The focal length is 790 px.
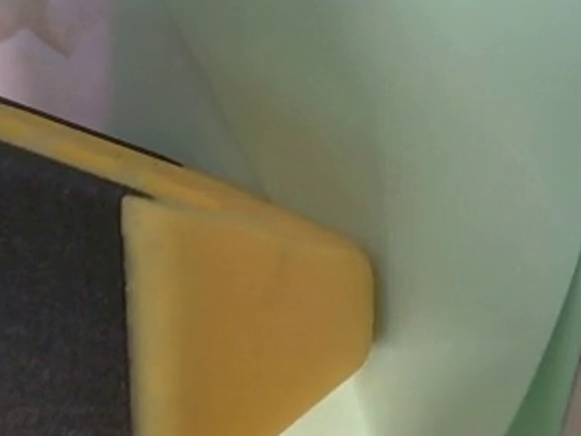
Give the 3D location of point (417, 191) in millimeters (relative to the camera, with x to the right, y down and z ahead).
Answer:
(16, -3, 101)

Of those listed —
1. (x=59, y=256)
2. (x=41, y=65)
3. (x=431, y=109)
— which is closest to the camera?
(x=59, y=256)

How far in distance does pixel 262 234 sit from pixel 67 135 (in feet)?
0.088

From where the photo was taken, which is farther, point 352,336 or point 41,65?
point 41,65

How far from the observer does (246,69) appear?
0.118 meters

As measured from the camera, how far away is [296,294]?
9.4 cm

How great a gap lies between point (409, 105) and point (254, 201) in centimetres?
2.7

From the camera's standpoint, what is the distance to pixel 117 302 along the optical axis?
0.257ft

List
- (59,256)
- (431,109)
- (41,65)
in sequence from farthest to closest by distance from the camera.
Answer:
(41,65), (431,109), (59,256)

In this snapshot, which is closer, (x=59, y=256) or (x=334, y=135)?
(x=59, y=256)

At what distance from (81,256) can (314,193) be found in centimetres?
4.3

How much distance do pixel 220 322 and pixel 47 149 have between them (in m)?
0.026

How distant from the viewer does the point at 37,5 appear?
0.155 m

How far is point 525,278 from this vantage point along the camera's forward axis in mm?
92

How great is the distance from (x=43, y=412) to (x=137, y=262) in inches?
0.68

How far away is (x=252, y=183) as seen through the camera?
12.0 cm

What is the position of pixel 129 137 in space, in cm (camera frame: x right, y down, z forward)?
(-2.8, -1.4, 14.0)

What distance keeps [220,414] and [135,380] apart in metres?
0.011

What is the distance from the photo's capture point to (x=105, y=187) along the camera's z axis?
7.8 cm

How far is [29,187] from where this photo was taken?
75 mm

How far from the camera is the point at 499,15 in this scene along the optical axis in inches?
3.53

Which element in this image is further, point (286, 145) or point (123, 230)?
point (286, 145)

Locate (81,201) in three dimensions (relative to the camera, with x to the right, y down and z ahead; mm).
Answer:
(-20, -2, 77)
